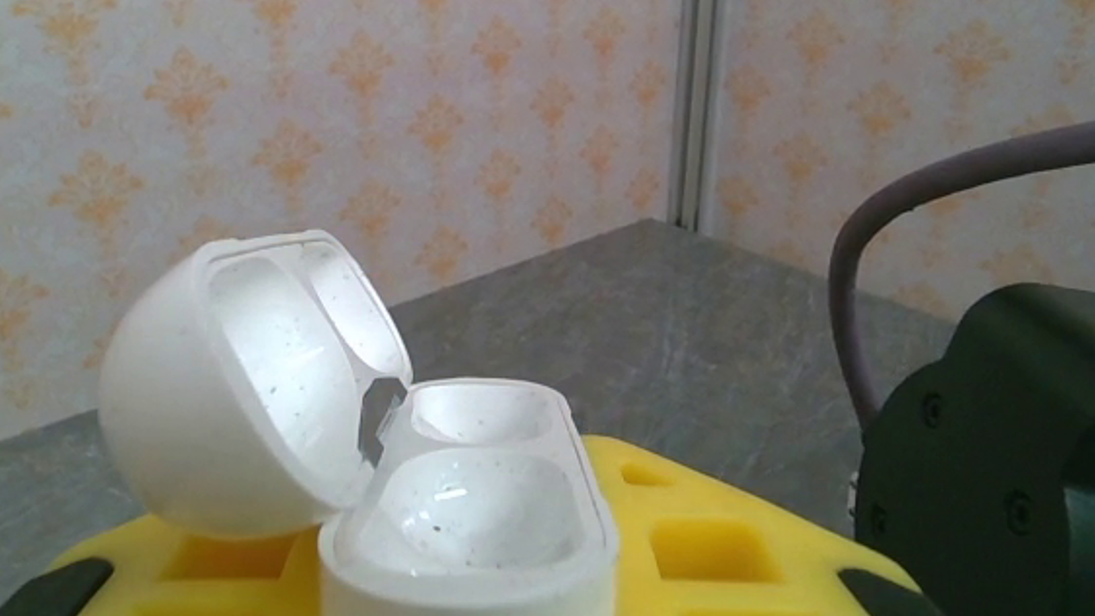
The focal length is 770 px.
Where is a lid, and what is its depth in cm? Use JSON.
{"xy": [291, 340], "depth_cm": 6.8}
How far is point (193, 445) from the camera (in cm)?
5.5
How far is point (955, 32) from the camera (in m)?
0.66
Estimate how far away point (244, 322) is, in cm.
6.4
